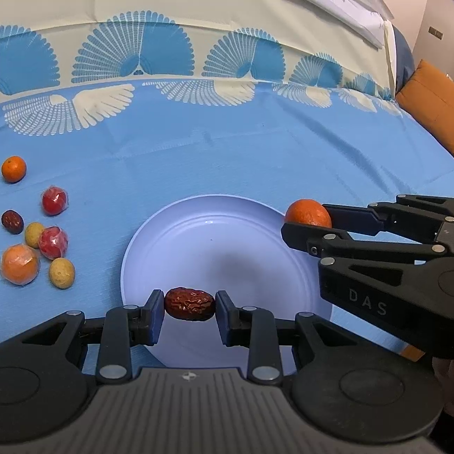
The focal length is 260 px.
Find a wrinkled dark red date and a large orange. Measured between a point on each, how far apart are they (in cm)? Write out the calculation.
Wrinkled dark red date: at (184, 303), depth ≈ 14.5 cm
Large orange: at (310, 212), depth ≈ 17.0 cm
Difference across the image ≈ 10.4 cm
Depth difference = 17.0 − 14.5 = 2.5 cm
Total distance = √(difference across the image² + depth difference²) = √(10.4² + 2.5²) = 10.7 cm
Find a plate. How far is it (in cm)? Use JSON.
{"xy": [211, 243], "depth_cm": 27.2}
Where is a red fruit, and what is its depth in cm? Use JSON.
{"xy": [54, 240], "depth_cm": 23.0}
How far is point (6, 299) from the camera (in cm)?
20.5
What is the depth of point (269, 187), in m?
0.345
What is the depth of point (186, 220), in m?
0.278
